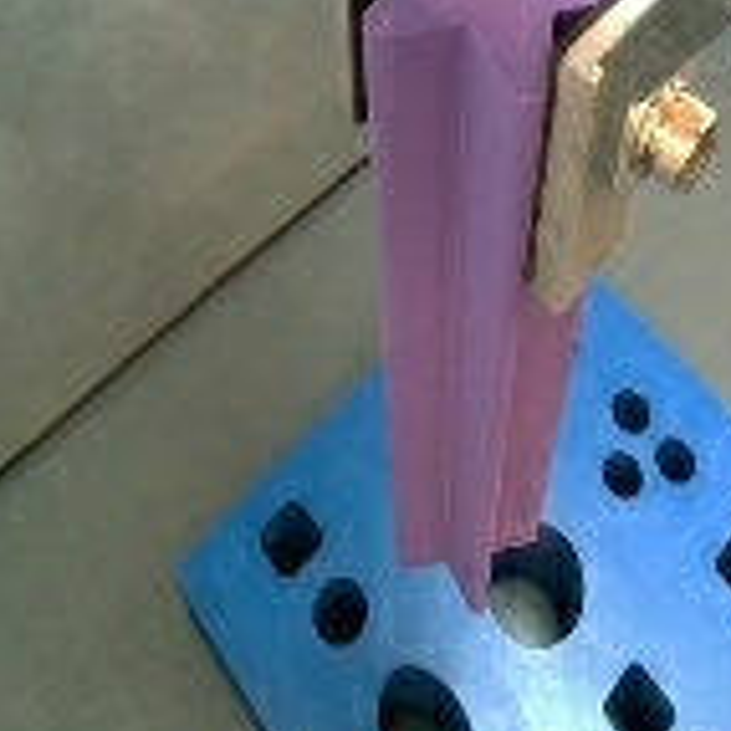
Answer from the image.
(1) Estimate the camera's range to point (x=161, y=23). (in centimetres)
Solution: 43.3 centimetres
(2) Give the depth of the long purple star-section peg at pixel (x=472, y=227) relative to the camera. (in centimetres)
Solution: 15.2 centimetres
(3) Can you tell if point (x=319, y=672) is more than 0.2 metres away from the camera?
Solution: yes
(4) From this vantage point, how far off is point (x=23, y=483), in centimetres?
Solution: 41.9 centimetres
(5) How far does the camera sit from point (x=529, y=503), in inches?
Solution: 8.6 inches
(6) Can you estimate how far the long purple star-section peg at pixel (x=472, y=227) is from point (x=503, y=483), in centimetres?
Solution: 7.1 centimetres
